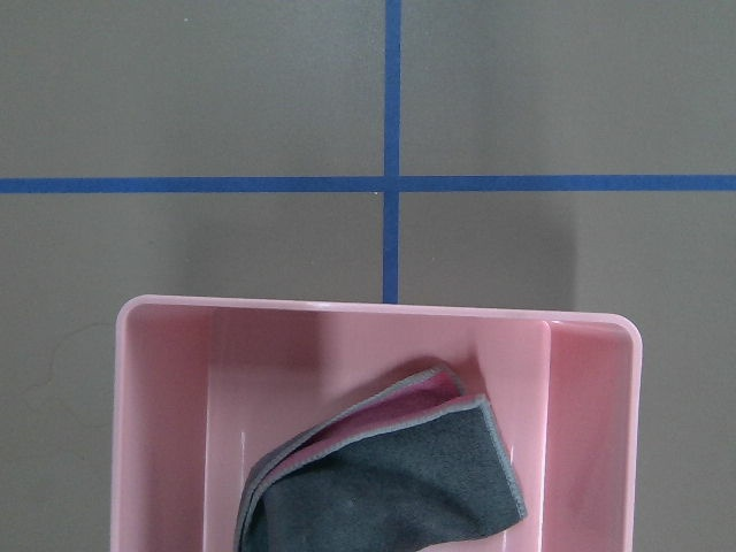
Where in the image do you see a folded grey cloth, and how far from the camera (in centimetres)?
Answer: 391,482, 33.9 cm
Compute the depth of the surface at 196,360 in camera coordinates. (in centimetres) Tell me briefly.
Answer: 33.5 cm from the camera.
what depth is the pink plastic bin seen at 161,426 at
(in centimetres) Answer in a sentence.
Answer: It's roughly 29.4 cm from the lens.
